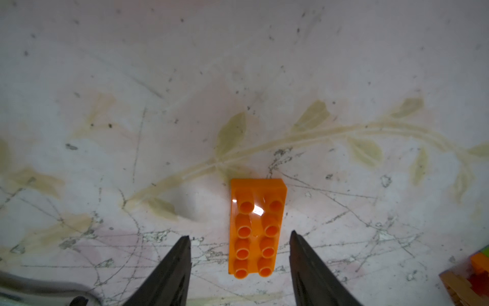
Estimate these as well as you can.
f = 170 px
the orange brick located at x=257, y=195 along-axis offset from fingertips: 1.2cm
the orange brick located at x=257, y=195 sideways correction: right by 0.9cm
